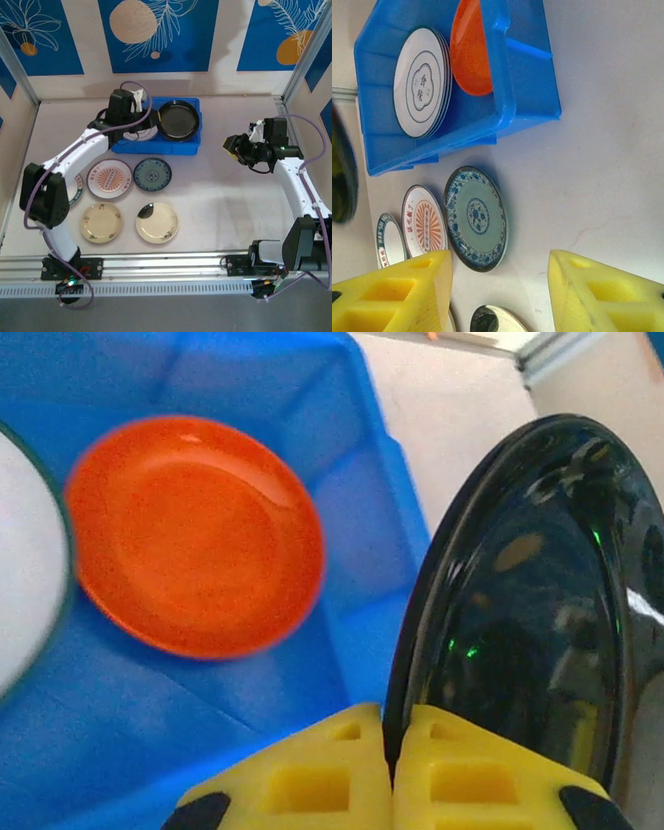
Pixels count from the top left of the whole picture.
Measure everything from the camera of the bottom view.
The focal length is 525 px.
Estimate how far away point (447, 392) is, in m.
0.55
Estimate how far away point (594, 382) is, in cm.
68.4
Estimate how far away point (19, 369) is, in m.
0.26
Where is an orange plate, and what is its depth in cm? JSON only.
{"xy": [192, 532], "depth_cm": 31.2}
